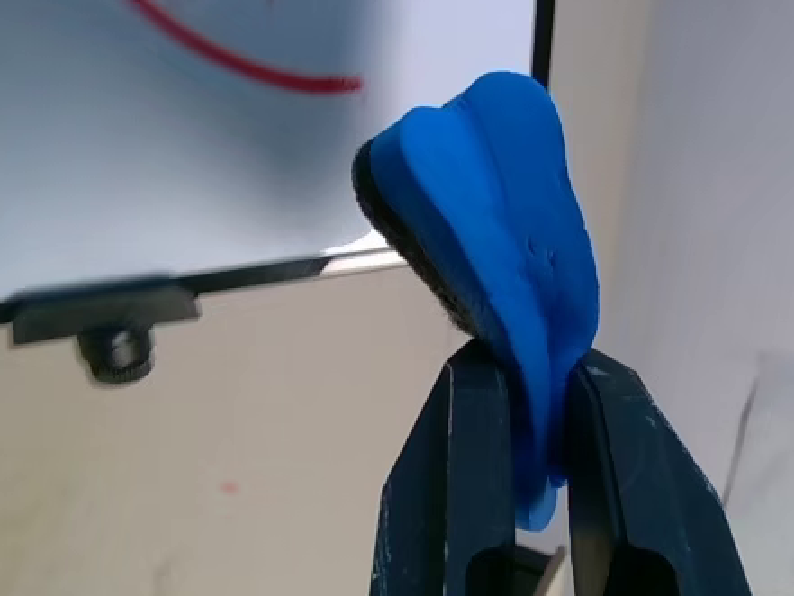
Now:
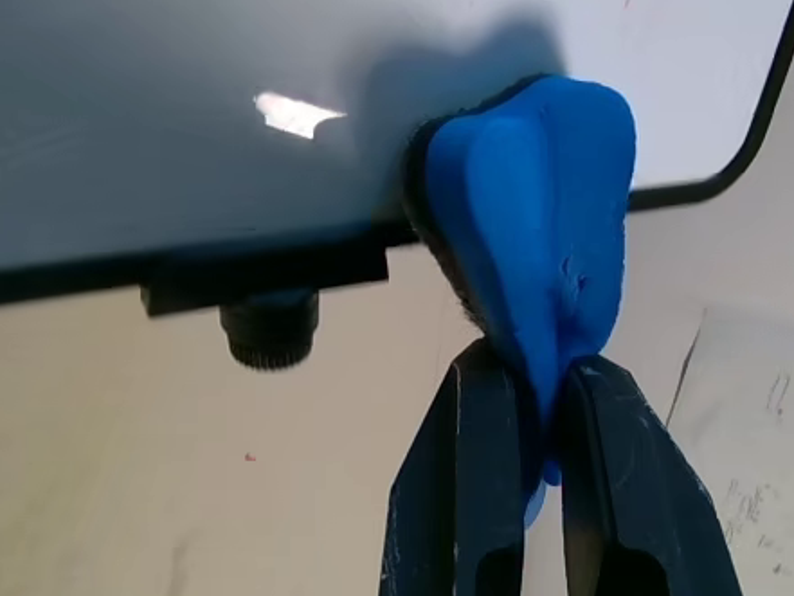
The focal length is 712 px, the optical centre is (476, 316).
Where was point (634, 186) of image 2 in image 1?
hidden
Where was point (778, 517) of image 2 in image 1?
out of view
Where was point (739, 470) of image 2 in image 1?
out of view
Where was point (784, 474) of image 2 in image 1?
out of view
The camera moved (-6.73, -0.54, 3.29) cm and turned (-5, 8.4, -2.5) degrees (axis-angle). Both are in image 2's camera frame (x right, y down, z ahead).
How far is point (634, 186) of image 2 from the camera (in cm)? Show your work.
Same point in image 1: hidden, so can't triangulate
Depth by eye ≈ 14.4 cm
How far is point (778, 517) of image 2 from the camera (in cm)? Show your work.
Same point in image 1: out of view, so can't triangulate
Depth by eye ≈ 90.1 cm
